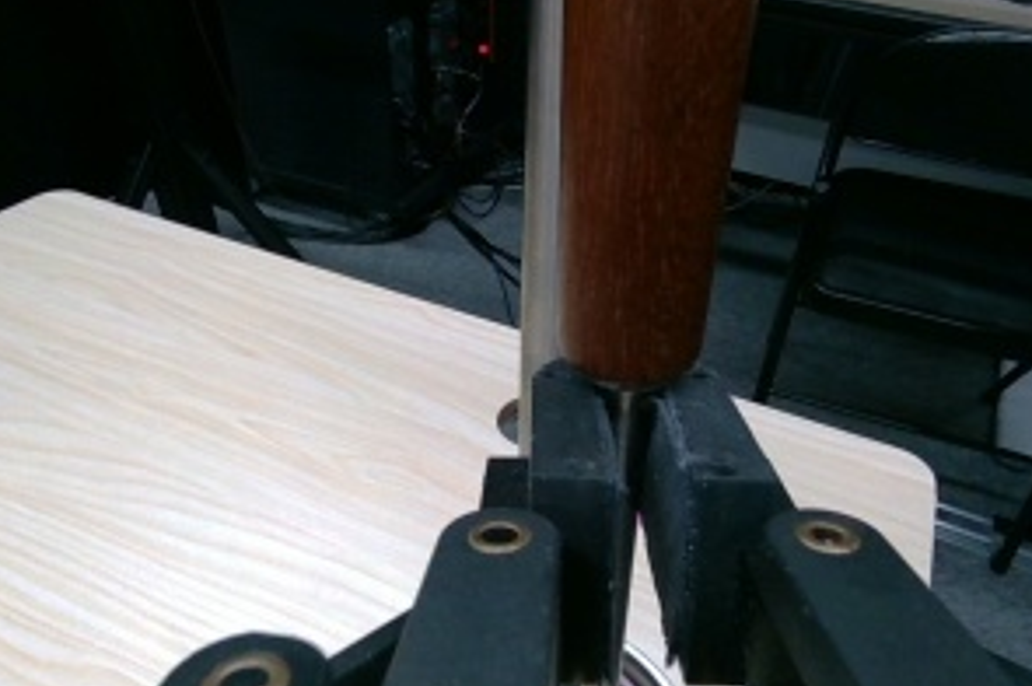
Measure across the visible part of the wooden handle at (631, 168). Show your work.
Physical size: about 1.8 cm
Endpoints: (560, 167), (725, 170)
Size in pixels = sqrt((725 - 560)^2 + (170 - 167)^2) = 165 px
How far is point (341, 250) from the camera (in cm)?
180.4
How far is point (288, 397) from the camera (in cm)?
51.1
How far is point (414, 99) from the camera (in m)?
1.69
